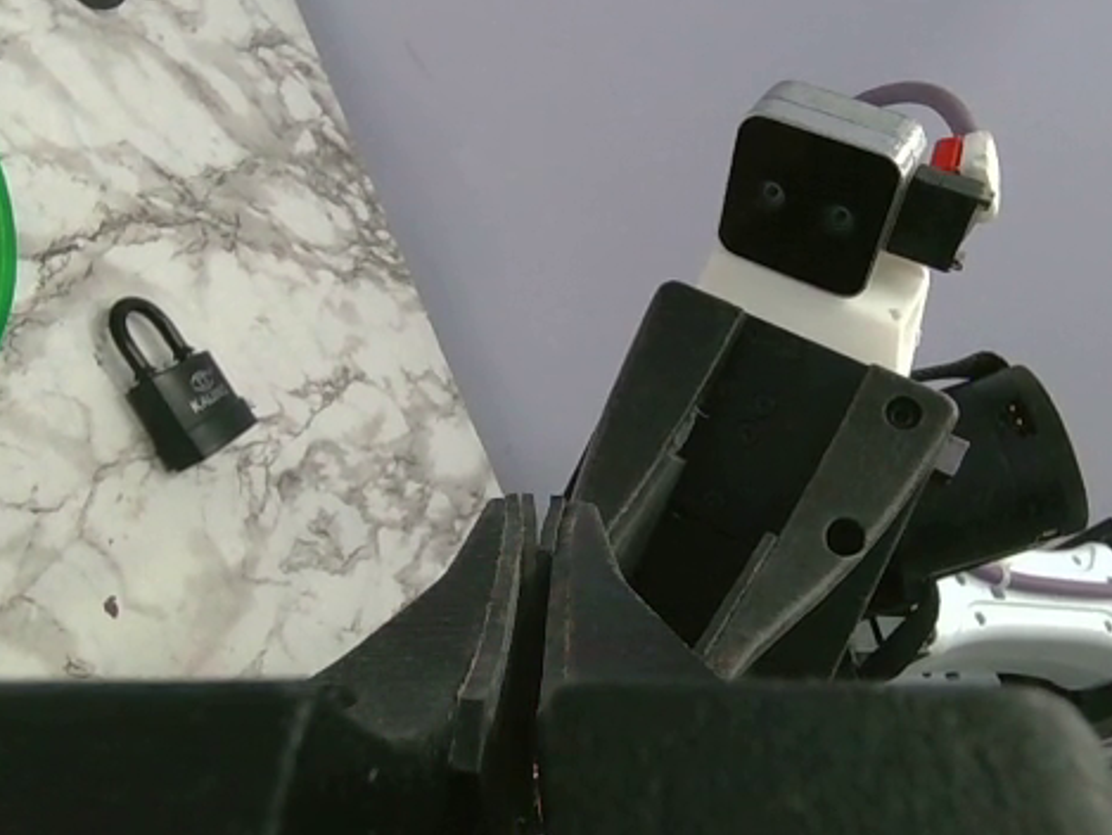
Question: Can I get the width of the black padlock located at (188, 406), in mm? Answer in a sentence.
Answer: A grasp on the black padlock located at (188, 406) requires a jaw opening of about 43 millimetres.

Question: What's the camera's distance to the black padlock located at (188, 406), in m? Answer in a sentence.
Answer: The z-distance from the camera to the black padlock located at (188, 406) is 0.460 metres.

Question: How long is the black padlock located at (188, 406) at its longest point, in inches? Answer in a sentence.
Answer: In the real world, the longest dimension of the black padlock located at (188, 406) is about 3.4 inches.

